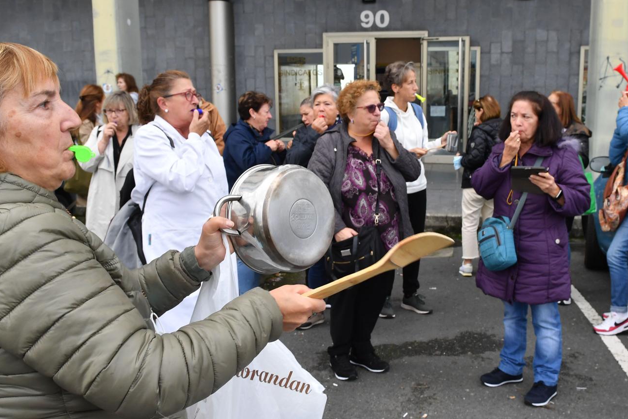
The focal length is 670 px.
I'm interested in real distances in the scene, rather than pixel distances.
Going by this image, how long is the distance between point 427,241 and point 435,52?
11013 mm

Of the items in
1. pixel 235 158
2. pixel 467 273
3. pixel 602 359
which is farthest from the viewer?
pixel 467 273

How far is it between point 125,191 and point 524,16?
968 centimetres

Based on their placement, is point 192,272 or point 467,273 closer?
point 192,272

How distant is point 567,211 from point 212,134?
2.96m

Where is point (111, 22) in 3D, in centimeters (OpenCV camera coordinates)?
(-277, -256, 947)

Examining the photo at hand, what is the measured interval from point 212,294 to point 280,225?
295 mm

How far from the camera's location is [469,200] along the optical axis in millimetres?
6186

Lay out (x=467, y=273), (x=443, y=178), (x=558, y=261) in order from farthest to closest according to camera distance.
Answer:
(x=443, y=178) > (x=467, y=273) > (x=558, y=261)

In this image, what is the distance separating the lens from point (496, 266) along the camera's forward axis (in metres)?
3.59

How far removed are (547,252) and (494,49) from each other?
9182 mm

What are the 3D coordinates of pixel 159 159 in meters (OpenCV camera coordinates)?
(-0.78, -0.25, 3.49)

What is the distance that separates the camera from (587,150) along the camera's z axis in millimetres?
5831

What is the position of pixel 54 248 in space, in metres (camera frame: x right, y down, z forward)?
(-0.45, 0.07, 1.21)

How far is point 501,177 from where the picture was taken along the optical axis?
3.75m

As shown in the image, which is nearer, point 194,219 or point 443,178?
point 194,219

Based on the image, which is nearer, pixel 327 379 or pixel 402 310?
pixel 327 379

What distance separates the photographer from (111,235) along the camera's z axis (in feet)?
12.3

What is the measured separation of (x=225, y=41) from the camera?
1264 cm

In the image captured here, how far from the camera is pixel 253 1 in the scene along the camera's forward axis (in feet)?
41.8

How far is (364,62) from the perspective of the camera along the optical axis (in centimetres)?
1239

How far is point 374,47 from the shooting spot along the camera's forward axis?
12.3m

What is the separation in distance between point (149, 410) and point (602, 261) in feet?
19.1
